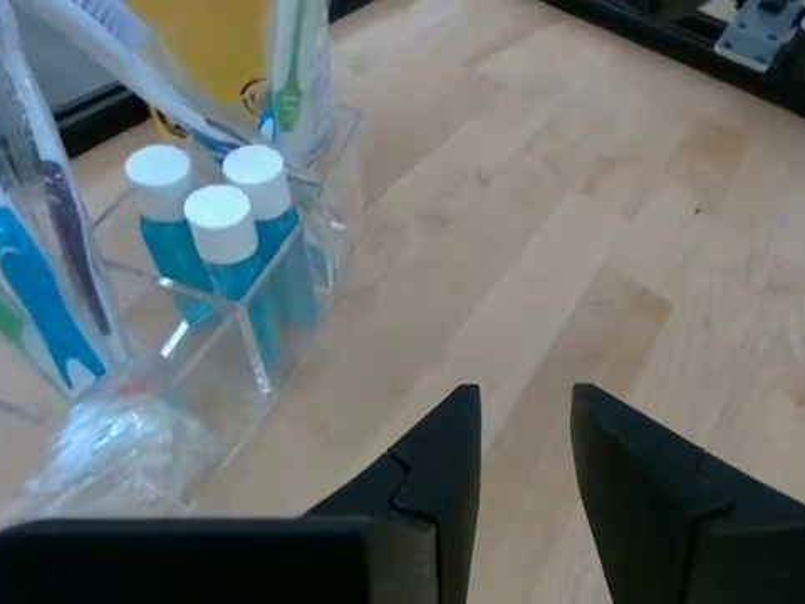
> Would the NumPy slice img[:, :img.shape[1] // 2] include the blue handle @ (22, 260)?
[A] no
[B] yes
[B] yes
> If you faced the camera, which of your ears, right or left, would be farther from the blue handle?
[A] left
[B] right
[A] left
